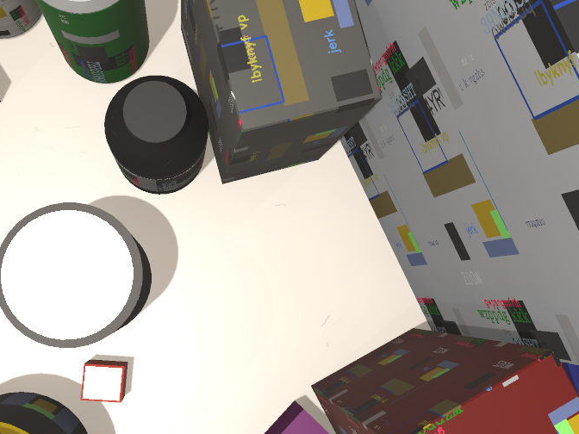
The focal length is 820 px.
- the can seen at (71,275) vs the block seen at (104,381) nearer: The can
- distance from the spot at (539,324) to the can seen at (71,275): 20.5 cm
- the spot at (302,412) distance from viewpoint: 45.7 cm
- the box seen at (277,78) camera range: 34.1 cm
- camera depth of the bottle seen at (157,133): 38.8 cm
